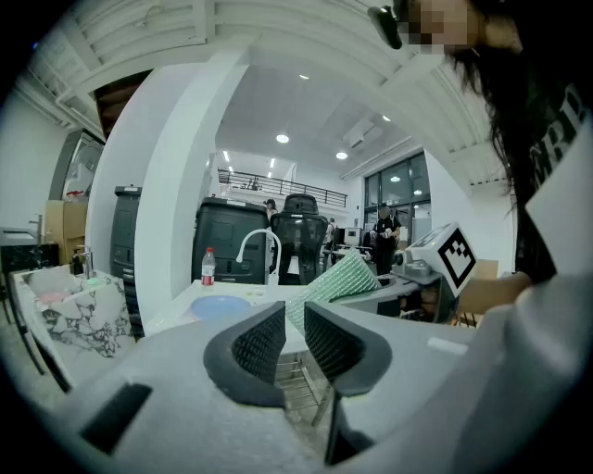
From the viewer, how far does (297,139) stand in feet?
18.763

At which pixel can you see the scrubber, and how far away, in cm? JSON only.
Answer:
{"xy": [338, 283], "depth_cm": 16.1}

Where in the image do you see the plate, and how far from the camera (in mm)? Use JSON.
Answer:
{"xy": [220, 305], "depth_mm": 556}

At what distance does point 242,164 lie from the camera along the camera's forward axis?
21.077ft

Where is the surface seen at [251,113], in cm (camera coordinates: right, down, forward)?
(-179.4, -476.3, 433.3)

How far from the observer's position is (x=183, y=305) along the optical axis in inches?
17.71

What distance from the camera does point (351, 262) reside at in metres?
0.165

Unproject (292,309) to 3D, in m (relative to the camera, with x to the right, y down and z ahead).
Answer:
(-0.006, 0.095, 0.163)

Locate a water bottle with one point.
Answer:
[208, 266]

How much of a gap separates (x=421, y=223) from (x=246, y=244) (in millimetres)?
6061

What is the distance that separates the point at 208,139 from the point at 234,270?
90.4 cm

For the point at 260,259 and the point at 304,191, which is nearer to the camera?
the point at 260,259

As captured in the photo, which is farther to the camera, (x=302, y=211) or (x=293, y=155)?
(x=293, y=155)

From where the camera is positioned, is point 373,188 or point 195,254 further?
point 373,188

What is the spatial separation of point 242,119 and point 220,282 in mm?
6617

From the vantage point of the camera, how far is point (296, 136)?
5594mm

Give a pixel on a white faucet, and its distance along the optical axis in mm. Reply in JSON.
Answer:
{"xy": [273, 280], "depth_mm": 748}

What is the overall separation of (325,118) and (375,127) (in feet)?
6.616

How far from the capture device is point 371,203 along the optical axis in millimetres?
6798

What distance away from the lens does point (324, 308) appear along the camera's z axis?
9.1 centimetres

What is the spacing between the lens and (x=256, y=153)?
6.303 meters
